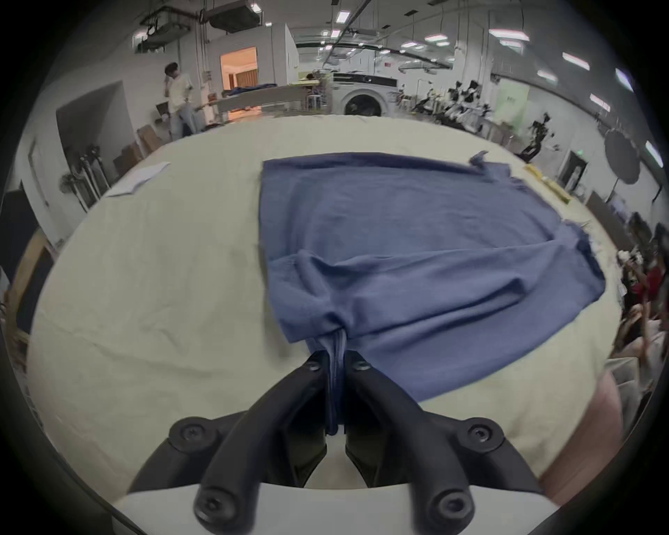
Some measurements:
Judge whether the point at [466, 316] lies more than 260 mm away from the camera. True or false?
False.
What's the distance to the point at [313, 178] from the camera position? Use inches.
9.7 in.
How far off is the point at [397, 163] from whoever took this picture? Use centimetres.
27.8 cm.
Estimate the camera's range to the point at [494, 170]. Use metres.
0.332 m.
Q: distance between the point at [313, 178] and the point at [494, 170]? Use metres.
0.434 m.
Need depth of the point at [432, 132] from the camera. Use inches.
22.7 in.
